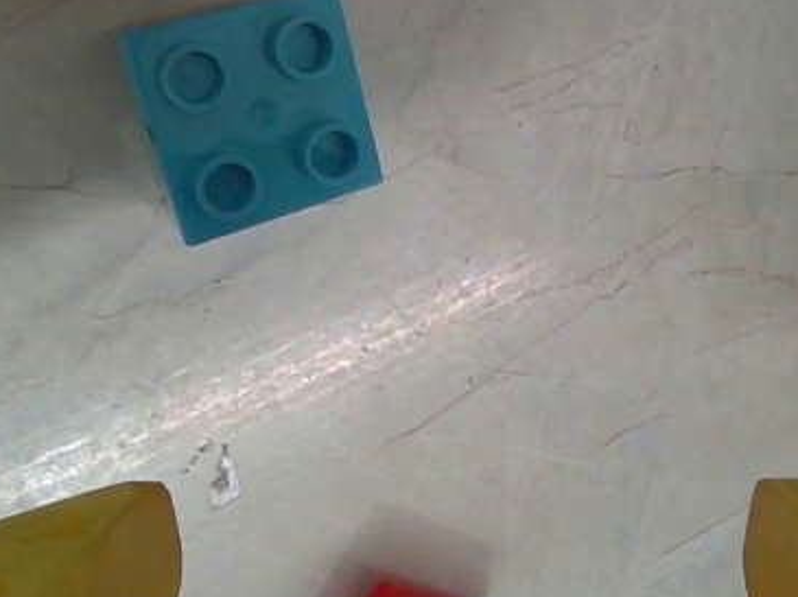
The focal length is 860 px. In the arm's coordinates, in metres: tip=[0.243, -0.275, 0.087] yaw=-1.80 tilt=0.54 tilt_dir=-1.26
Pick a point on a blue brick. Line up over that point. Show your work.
Blue brick: at (254, 110)
Going straight down, the gripper lands at: (280, 339)
Offset right in the image ~ -0.008 m
Offset up in the image ~ 0.042 m
Image right, in the arm's axes = (cos(yaw), sin(yaw)) = (cos(-1.80), sin(-1.80)) = (-0.227, -0.974)
Image up, in the arm's axes = (-sin(yaw), cos(yaw)) = (0.974, -0.227)
Move = offset right * image right + offset up * image up = -0.008 * (-0.227, -0.974) + 0.042 * (0.974, -0.227) = (0.043, -0.002) m
New position = tip + move = (0.243, -0.275) + (0.043, -0.002) = (0.286, -0.277) m
Length of the move = sqrt(0.043**2 + (-0.002)**2) = 0.043 m
Lined up to begin with (within 0.02 m)? 0.043 >= 0.02, so no
